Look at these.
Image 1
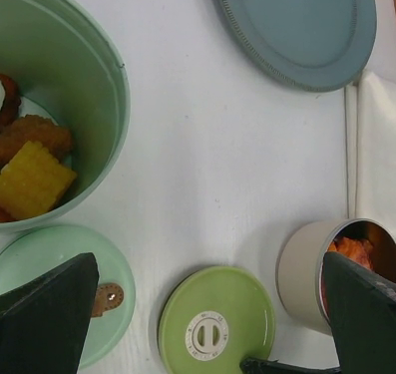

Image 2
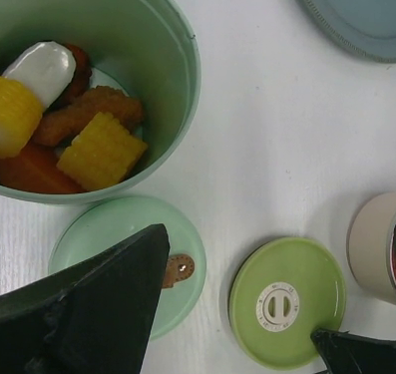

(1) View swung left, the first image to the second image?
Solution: yes
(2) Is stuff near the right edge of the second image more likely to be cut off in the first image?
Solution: no
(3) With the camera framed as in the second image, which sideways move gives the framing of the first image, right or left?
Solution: right
